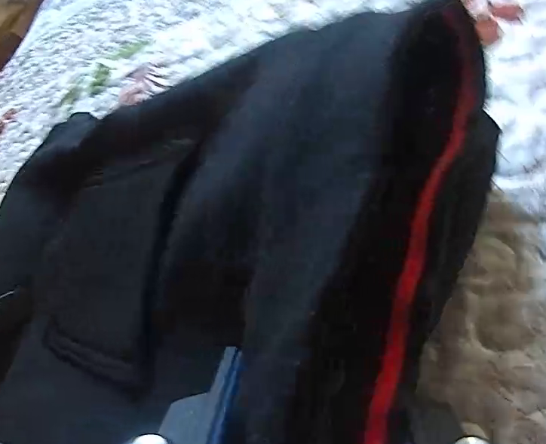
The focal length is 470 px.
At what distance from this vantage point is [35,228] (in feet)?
0.72

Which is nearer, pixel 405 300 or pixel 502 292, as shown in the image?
pixel 405 300

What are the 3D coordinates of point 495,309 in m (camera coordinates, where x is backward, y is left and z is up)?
(-0.124, -0.066, -0.026)

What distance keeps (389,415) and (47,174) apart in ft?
0.69

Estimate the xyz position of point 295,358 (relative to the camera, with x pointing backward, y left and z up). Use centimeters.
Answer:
(-8.3, -0.4, -2.5)

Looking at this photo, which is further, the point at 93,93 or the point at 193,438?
the point at 93,93

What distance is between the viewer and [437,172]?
0.10 m

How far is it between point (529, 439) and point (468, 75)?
0.10 m

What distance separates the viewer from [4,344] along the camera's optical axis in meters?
0.20

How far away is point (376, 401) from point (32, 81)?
60.2 cm

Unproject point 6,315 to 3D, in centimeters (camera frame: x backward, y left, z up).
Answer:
(-20.3, 13.6, -4.5)

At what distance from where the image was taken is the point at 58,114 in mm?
406

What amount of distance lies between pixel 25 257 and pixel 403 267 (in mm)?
198

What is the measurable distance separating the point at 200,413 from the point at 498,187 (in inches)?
4.58

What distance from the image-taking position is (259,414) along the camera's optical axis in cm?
8.4

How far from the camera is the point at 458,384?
0.396ft

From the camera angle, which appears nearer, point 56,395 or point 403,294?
point 403,294

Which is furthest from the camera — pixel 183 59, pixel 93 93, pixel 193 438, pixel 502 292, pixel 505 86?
pixel 93 93

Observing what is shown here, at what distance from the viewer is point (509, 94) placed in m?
0.16

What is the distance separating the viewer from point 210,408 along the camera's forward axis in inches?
3.47

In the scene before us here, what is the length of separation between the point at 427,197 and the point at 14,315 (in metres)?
0.20

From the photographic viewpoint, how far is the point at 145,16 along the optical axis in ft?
1.38

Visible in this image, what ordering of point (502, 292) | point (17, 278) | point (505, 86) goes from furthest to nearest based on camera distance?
1. point (17, 278)
2. point (505, 86)
3. point (502, 292)
